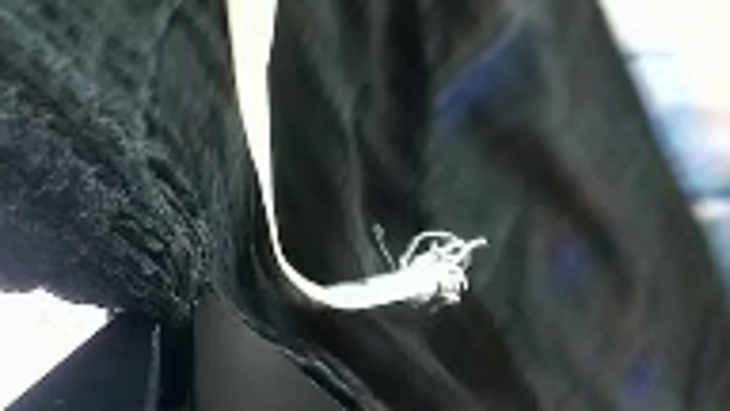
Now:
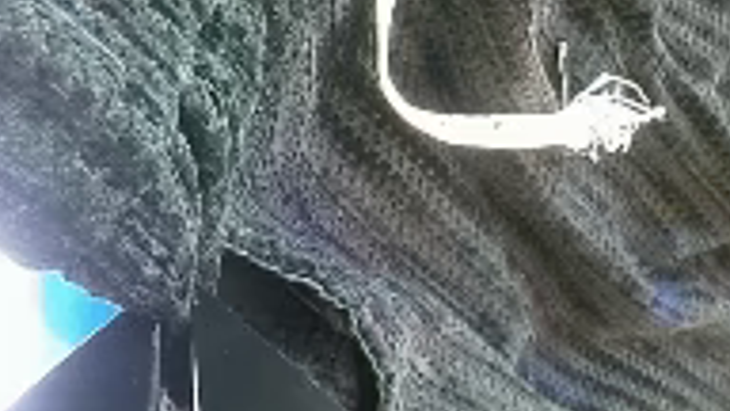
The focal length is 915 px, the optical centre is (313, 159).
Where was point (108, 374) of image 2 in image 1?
on the gripper
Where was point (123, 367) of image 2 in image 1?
on the gripper
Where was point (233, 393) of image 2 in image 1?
on the gripper
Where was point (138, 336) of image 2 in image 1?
on the gripper
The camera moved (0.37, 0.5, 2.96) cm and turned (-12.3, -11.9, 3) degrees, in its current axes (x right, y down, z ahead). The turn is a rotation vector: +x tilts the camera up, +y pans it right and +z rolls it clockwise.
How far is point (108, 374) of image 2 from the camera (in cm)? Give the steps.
Match in image 1: it moves with the camera, so can't triangulate
Depth by eye ≈ 12.1 cm
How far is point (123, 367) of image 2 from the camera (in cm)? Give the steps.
Match in image 1: it moves with the camera, so can't triangulate
Depth by eye ≈ 12.4 cm
